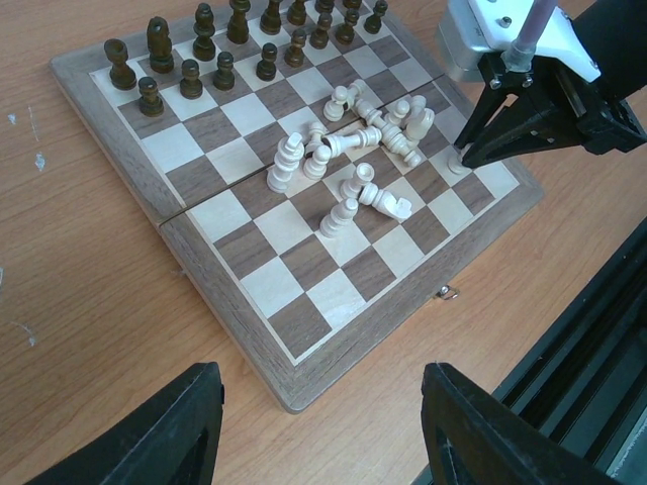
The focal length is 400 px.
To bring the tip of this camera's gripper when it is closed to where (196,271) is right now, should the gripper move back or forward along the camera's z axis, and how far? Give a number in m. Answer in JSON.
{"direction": "forward", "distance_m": 0.149}

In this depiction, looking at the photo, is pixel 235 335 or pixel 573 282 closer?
pixel 235 335

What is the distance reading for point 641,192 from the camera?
0.425m

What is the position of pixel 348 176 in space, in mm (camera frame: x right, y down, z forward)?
(21, -51, 298)

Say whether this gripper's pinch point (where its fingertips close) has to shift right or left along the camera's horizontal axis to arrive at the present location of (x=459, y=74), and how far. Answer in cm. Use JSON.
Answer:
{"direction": "right", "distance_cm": 7.7}

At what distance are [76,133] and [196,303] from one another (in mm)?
151

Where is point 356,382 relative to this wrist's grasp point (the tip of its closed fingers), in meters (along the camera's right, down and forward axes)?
(0.024, 0.061, 0.177)

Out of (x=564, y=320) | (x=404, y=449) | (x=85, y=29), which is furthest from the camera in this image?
(x=564, y=320)

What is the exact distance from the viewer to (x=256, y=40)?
32.0 cm

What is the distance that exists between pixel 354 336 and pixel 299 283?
1.96 inches

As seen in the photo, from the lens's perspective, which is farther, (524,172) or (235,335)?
(524,172)

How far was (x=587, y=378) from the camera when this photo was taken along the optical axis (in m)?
0.328

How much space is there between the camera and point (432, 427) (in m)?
0.088

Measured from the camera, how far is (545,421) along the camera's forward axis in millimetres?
303

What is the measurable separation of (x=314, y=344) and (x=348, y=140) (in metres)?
0.149

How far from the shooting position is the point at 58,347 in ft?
0.762

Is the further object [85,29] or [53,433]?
[85,29]

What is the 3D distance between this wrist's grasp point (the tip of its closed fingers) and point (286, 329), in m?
0.154

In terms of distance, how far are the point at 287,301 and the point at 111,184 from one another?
14.9 cm

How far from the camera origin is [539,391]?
0.316 metres

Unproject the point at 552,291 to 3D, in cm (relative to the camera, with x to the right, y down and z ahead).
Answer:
(20.5, 4.1, 34.6)

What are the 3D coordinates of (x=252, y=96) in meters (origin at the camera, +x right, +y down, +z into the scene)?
(-0.051, -0.113, 0.300)

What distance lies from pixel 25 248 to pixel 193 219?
0.105 meters

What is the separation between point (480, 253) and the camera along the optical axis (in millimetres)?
309

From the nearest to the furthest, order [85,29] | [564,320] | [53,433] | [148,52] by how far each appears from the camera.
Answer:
[53,433]
[148,52]
[85,29]
[564,320]

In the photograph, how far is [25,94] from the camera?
27.9 cm

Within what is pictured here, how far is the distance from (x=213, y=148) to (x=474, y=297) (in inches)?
9.18
